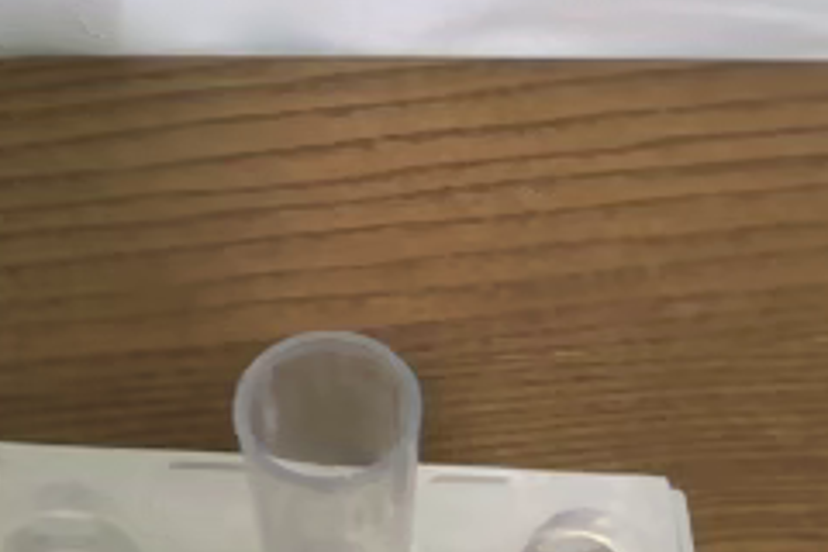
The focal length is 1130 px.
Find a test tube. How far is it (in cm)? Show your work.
Location: (329, 388)
Endpoints: (250, 486), (412, 486)
Size in pixels = 412 - 250 = 162 px
Actual size ≈ 1.6 cm
Depth = focal length × actual size / size in pixels = 1130 × 1.6 / 162 = 11.2 cm
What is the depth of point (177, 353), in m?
0.24
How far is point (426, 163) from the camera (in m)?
0.28
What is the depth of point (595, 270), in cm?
27.2
